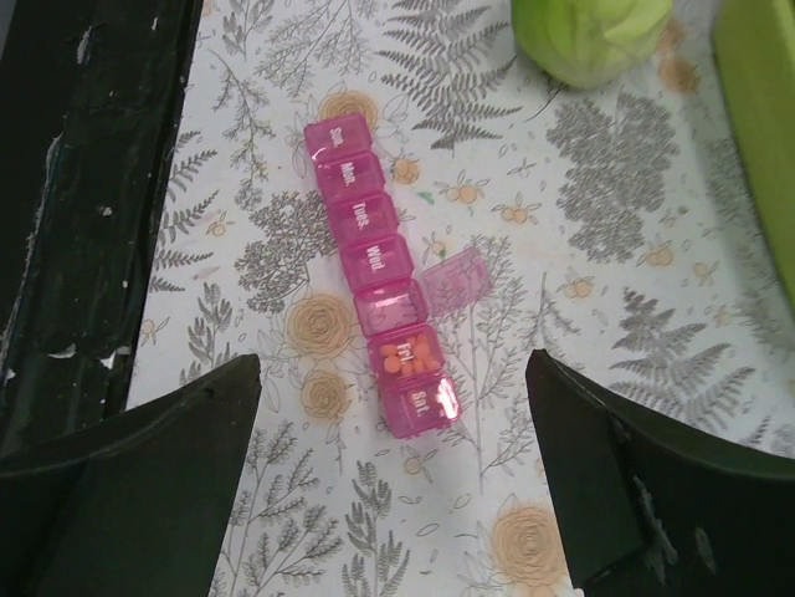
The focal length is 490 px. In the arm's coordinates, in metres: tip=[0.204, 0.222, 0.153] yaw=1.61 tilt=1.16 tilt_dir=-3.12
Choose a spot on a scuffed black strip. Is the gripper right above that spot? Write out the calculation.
Scuffed black strip: pixel (97, 67)
Going straight down, the gripper lands at: (389, 401)
Error right in the image ≈ -0.207 m
Error up in the image ≈ 0.231 m
Image right, in the arm's axes = (cos(yaw), sin(yaw)) = (cos(1.61), sin(1.61)) = (-0.039, 0.999)
Image up, in the arm's axes = (-sin(yaw), cos(yaw)) = (-0.999, -0.039)
Move = error right × image right + error up × image up = -0.207 × (-0.039, 0.999) + 0.231 × (-0.999, -0.039) = (-0.223, -0.216) m
Goal = tip + move = (0.204, 0.222) + (-0.223, -0.216) = (-0.019, 0.006) m
Distance to move = √((-0.223)² + (-0.216)²) = 0.310 m
Lined up (within 0.02 m)? 0.310 ≥ 0.02, so no
